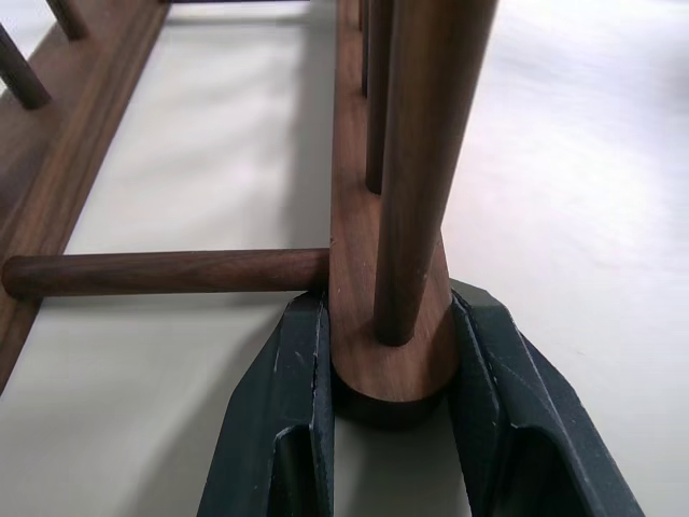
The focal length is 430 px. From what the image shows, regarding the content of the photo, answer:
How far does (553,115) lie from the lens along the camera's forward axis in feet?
0.496

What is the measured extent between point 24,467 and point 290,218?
3.27 inches

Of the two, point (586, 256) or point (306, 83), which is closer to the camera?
point (586, 256)

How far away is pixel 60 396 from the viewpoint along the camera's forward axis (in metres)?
0.095

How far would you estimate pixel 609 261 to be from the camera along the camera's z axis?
114 mm

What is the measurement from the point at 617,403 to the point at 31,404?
0.130 m

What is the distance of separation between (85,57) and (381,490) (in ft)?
0.549

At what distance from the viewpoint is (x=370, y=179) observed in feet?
0.329

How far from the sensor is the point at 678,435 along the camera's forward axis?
0.087m

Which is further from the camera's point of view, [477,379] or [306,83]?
[306,83]

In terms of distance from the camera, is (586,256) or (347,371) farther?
(586,256)

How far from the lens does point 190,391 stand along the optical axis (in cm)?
9.5

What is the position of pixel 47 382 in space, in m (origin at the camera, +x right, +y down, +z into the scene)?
(-0.069, 0.028, 0.097)

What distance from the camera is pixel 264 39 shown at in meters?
0.190

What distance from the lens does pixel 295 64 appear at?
0.576 feet

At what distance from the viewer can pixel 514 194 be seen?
0.129 metres

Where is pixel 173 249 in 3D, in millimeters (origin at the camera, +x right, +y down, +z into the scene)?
(-48, -3, 119)

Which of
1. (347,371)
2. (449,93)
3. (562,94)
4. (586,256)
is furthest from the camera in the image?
(562,94)

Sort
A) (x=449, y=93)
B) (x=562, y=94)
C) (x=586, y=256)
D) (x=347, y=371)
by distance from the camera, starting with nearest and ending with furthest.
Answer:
(x=449, y=93)
(x=347, y=371)
(x=586, y=256)
(x=562, y=94)

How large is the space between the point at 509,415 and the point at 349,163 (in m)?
0.072

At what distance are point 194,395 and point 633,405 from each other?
0.096 m

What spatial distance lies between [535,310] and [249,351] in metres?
0.071

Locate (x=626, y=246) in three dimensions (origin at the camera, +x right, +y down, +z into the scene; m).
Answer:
(0.078, -0.004, 0.116)
